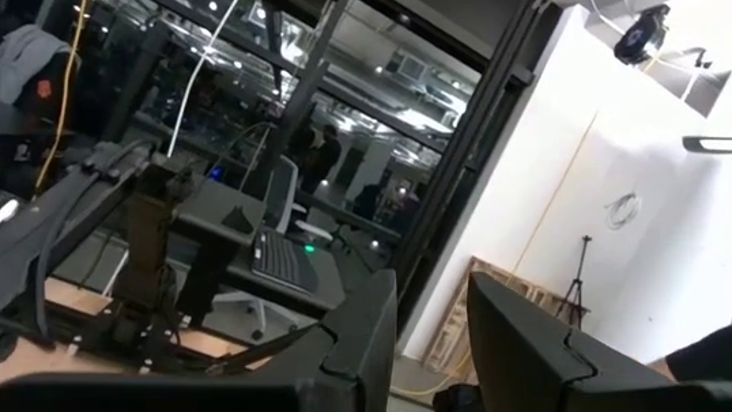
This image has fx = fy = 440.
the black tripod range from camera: 3306 millimetres.
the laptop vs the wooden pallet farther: The wooden pallet.
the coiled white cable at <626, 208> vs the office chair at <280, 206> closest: The office chair.
